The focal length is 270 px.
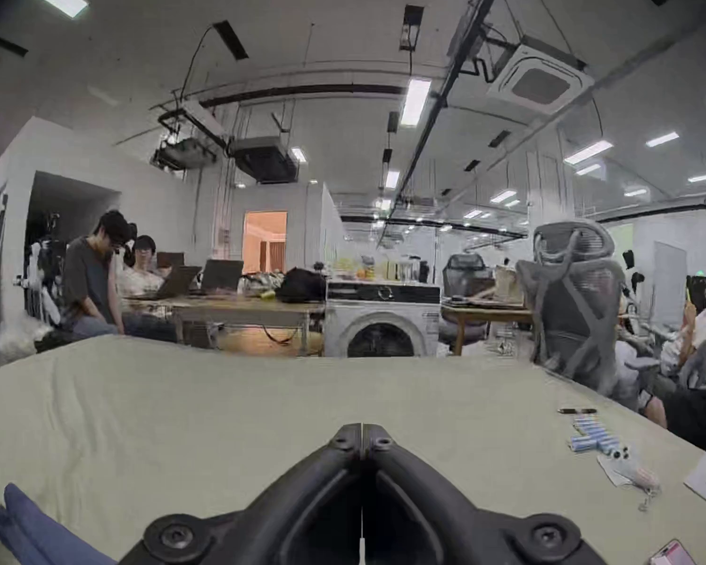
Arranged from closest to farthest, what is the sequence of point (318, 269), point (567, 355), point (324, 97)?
point (567, 355) → point (318, 269) → point (324, 97)

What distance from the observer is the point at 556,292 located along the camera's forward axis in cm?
82.2

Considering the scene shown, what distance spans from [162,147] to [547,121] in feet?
25.72

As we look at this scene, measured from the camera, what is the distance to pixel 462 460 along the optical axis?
0.36 meters

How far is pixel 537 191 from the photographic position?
5.37m

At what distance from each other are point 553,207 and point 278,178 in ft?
21.74

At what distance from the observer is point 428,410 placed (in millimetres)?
555

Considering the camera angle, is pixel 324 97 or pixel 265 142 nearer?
pixel 265 142

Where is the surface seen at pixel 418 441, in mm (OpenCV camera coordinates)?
(122, 293, 430)

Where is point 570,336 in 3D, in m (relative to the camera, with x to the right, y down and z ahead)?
(0.838, 0.188, 0.791)

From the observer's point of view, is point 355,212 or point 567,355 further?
point 355,212

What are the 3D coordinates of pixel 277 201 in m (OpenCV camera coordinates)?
(-1.839, -1.999, 6.217)

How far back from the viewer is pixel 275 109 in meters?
5.83

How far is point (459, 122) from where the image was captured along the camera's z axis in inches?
237.16

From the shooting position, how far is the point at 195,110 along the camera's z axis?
311.1 cm

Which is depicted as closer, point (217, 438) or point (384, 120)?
point (217, 438)

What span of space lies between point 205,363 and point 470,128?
7970 mm

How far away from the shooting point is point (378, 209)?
8.76m

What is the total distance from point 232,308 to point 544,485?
1.19 metres

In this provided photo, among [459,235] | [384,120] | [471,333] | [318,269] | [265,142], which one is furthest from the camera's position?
[459,235]

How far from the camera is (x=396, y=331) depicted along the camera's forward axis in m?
1.35

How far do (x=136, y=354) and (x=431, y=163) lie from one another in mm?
9501

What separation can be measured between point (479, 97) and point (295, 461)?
6.94 meters
